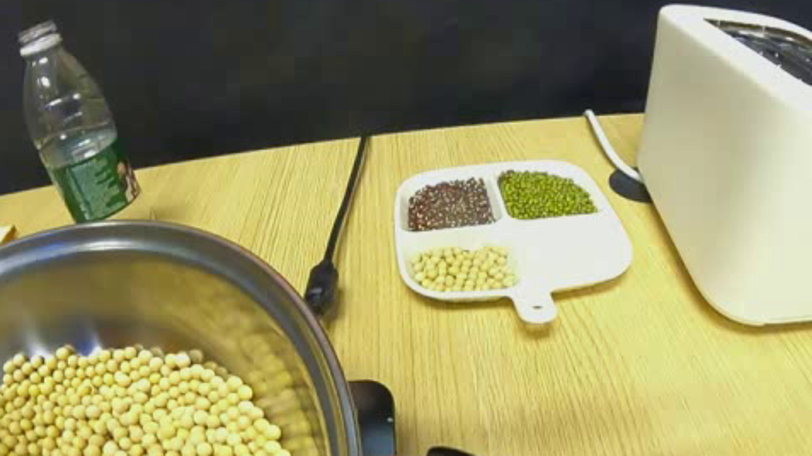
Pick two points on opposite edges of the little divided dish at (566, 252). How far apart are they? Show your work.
True size ≈ 15.4 cm
Edges: (397, 251), (627, 236)
Size in pixels = √((627 − 397)² + (251 − 236)²) = 230 px
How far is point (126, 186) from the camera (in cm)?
37.9
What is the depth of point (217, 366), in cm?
20.4
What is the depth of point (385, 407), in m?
0.22
